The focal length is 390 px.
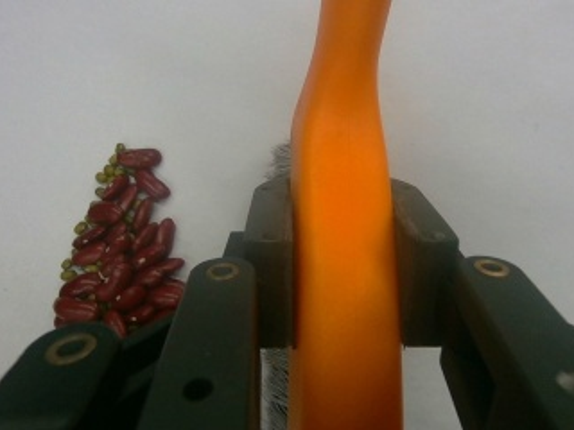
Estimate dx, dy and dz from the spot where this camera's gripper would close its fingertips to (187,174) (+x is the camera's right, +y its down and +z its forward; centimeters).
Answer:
(-5.6, -2.4, 5.6)

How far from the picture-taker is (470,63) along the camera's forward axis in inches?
7.45

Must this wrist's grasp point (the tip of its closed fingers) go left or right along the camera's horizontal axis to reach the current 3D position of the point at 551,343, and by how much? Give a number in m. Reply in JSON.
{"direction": "right", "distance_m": 0.023}

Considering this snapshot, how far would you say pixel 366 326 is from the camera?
78 millimetres

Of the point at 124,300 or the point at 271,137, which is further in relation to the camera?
the point at 271,137

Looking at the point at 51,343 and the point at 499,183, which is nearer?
the point at 51,343

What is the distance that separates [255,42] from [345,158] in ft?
0.45

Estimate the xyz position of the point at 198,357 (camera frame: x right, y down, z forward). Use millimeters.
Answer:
(-12, 19, 53)

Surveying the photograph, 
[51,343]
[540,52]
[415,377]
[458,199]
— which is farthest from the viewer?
[540,52]

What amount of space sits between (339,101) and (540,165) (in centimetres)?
14.4

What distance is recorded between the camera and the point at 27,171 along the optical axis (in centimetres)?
16.6

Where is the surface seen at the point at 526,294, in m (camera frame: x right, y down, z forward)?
(0.040, 0.013, 0.063)

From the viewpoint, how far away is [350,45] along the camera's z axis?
74 millimetres

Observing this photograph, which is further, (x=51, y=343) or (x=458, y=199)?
(x=458, y=199)

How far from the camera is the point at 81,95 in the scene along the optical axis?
178 millimetres

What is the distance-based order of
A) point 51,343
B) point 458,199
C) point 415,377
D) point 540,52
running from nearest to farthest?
point 51,343
point 415,377
point 458,199
point 540,52

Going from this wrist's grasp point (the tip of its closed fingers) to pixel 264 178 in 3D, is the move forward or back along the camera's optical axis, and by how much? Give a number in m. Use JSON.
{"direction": "forward", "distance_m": 0.056}

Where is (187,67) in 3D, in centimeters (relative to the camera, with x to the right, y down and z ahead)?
(-4.6, -6.9, 18.4)

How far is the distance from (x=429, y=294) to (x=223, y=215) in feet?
0.34

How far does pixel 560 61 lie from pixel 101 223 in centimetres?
23.0

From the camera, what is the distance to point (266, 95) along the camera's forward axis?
7.10 inches

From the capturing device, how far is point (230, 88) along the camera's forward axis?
0.18 meters

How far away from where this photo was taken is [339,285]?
0.08m

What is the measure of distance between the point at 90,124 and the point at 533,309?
0.18 m

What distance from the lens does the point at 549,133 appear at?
0.584ft

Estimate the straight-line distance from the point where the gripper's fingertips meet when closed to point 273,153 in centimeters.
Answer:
7.1

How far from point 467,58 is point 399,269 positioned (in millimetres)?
157
